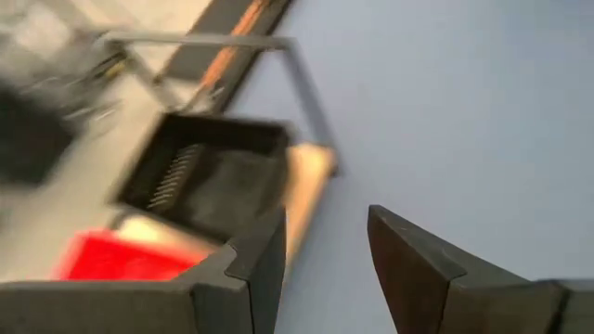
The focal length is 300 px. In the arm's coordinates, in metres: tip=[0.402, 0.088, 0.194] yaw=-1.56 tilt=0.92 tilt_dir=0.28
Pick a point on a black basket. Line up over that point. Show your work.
Black basket: pixel (209, 172)
Spot straight below the gripper: (384, 296)
Error right in the picture ≈ -0.159 m
Error up in the picture ≈ 0.121 m
Picture right, in the arm's axes = (cos(yaw), sin(yaw)) = (cos(-1.56), sin(-1.56)) = (0.011, -1.000)
Picture up, in the arm's axes = (-sin(yaw), cos(yaw)) = (1.000, 0.011)
Move = error right × picture right + error up × picture up = -0.159 × (0.011, -1.000) + 0.121 × (1.000, 0.011) = (0.119, 0.160) m
New position = tip + move = (0.402, 0.088) + (0.119, 0.160) = (0.521, 0.248) m
Distance to move = √(0.119² + 0.160²) = 0.199 m
Lined up before the move (within 0.02 m)? 0.199 ≥ 0.02, so no
